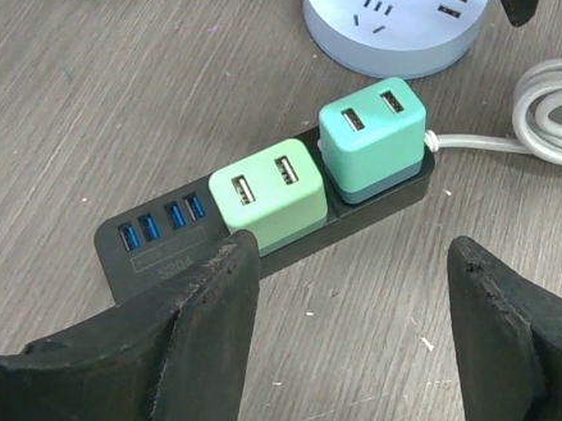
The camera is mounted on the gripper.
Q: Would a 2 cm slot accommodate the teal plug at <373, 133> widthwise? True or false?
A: false
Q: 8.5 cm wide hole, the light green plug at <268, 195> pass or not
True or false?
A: true
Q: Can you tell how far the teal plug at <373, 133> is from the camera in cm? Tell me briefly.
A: Estimated at 21.7 cm.
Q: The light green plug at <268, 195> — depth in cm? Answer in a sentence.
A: It's roughly 20.6 cm from the lens.
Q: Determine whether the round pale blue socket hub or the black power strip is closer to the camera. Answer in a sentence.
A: The closer one is the black power strip.
